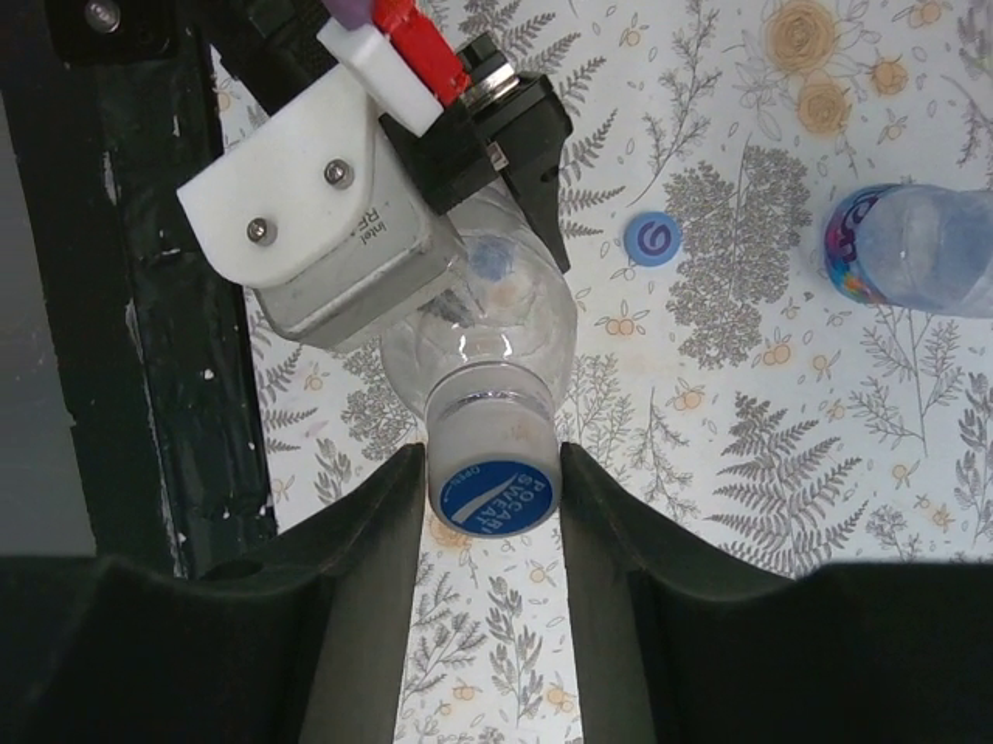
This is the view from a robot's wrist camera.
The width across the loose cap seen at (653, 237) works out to 3.2 cm.
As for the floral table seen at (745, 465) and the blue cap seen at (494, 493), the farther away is the floral table.
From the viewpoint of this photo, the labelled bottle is 26.3 cm away.
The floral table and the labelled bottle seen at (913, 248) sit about 16.3 cm from each other.
